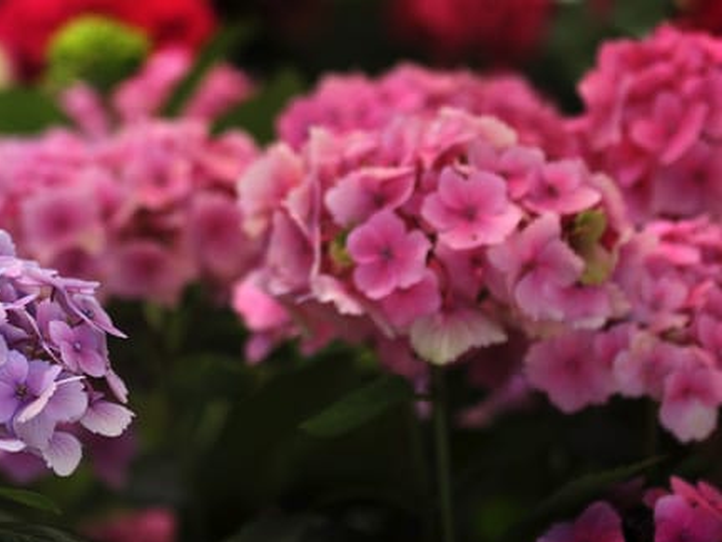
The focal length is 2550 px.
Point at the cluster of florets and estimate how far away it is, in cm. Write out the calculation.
Position in the image: (427, 241)
Opposite edges: (256, 235), (620, 238)
Size in pixels = sqrt((620 - 256)^2 + (238 - 235)^2) = 364 px
Physical size: about 17.4 cm
Distance = focal length * physical size / size in pixels = 2550 * 17.4 / 364 = 121.9 cm
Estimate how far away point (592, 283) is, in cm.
121.6
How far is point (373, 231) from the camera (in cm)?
120.3
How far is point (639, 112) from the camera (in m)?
1.317
